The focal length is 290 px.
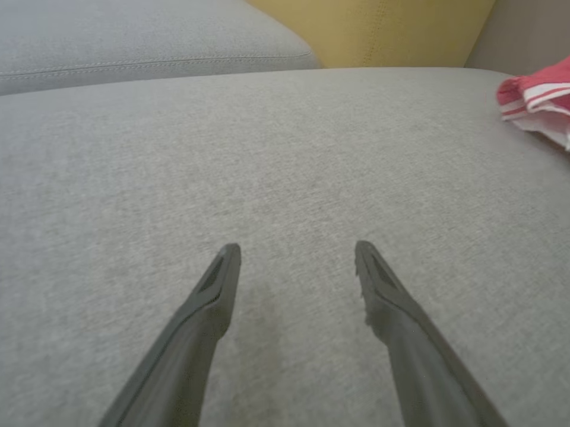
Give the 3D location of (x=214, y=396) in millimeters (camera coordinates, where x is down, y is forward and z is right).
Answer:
(56, 87, -22)

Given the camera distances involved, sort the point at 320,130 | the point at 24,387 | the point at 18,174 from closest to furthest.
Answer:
1. the point at 24,387
2. the point at 18,174
3. the point at 320,130

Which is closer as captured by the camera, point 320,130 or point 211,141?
point 211,141

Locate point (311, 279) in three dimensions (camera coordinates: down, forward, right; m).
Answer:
(0.028, 0.119, 0.011)

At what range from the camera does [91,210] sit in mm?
133

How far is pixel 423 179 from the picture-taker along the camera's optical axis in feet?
0.59

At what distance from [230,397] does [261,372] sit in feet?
0.04

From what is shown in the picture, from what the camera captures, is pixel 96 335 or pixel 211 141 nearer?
pixel 96 335

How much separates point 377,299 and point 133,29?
0.52m

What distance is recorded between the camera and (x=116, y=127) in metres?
0.19

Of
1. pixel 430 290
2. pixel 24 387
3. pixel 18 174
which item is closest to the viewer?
pixel 24 387

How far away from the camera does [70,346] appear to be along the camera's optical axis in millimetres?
92

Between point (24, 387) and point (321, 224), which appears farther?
point (321, 224)

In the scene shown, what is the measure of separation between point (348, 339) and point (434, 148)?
0.544 ft

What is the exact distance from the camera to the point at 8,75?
0.35m

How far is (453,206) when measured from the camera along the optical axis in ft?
0.54

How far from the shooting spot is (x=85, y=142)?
17.3 centimetres

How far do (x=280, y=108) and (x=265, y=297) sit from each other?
165 millimetres

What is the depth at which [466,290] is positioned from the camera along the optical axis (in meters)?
0.12

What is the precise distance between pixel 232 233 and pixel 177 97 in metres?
0.16

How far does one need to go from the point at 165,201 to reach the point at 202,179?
23 mm

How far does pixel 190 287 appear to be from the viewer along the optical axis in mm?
111

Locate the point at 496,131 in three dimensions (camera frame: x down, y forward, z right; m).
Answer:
(-0.074, 0.252, 0.189)
